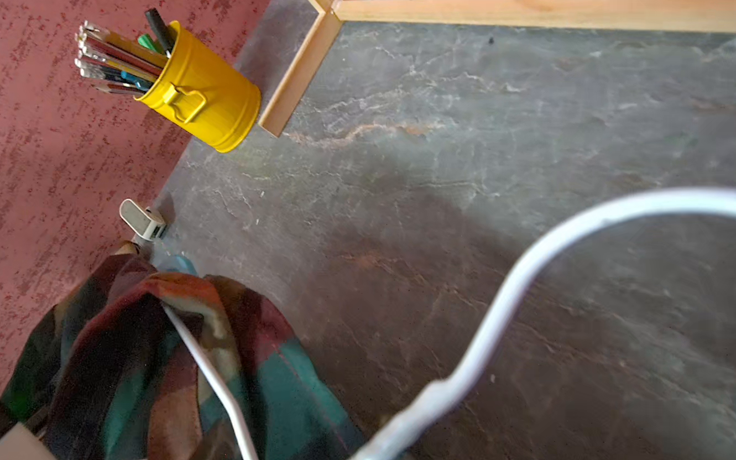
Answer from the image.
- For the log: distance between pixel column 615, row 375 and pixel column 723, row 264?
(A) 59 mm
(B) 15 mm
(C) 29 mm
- A
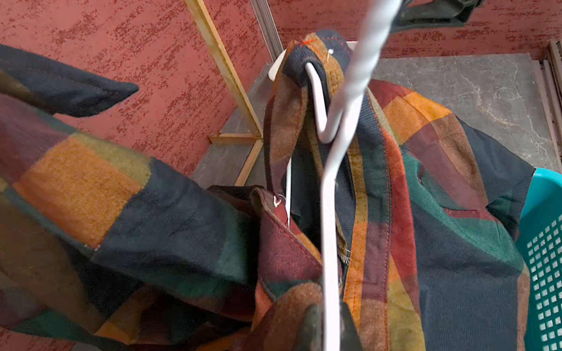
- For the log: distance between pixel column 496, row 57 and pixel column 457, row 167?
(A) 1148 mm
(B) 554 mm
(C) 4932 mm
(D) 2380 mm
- B
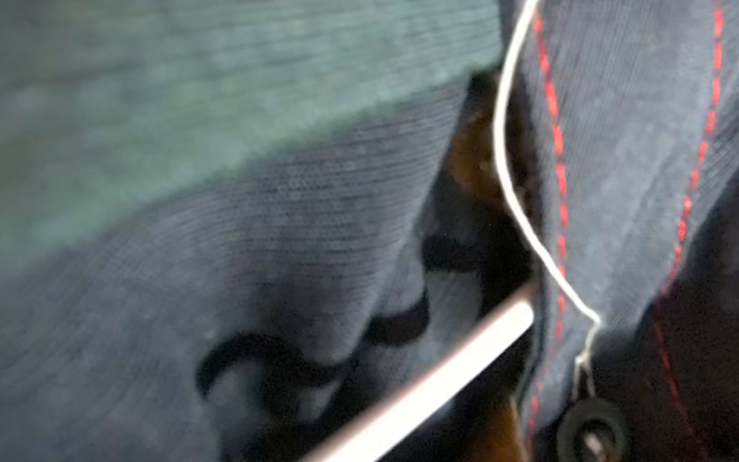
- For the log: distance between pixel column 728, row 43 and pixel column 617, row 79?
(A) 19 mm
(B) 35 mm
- A
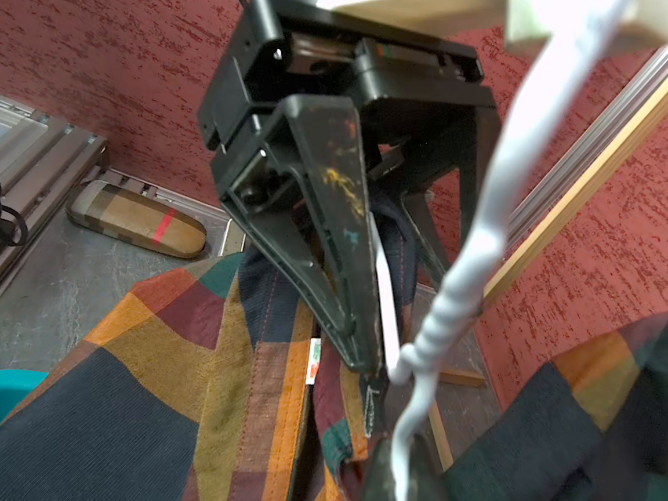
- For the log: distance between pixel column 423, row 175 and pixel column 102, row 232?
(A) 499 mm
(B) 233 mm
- A
